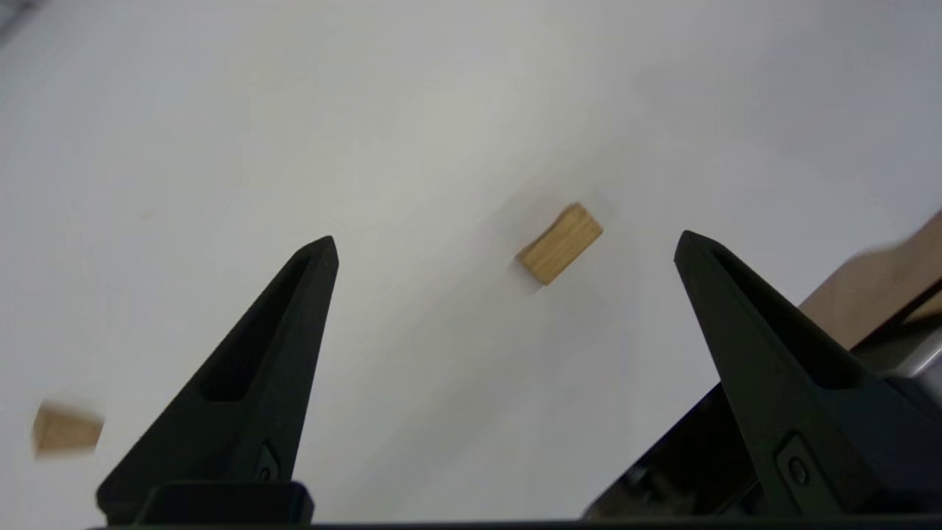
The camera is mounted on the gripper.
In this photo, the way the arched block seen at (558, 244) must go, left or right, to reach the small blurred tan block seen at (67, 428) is left.
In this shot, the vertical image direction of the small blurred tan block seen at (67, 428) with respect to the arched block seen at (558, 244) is down.
